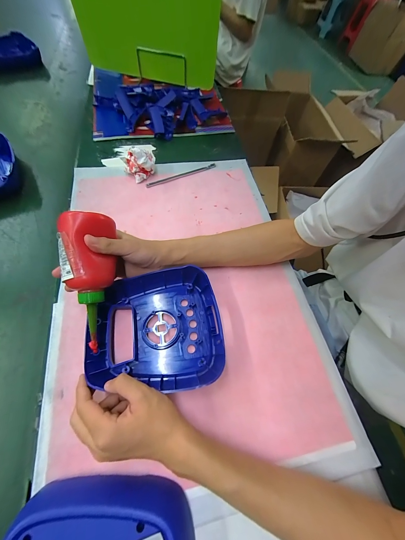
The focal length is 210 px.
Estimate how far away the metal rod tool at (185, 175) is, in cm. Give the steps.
Opposite edges: (145, 186), (215, 165)
Actual size parallel to the image plane ~ 16.9 cm
Size in the image = sqrt((215 - 145)**2 + (186 - 165)**2) = 73 px
Depth = focal length * actual size / size in the image = 210 * 16.9 / 73 = 48.6 cm
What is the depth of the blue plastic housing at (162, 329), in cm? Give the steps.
Opposite edges: (85, 334), (223, 334)
Actual size parallel to the image plane ~ 20.1 cm
Size in the image = 223 - 85 = 138 px
Depth = focal length * actual size / size in the image = 210 * 20.1 / 138 = 30.6 cm
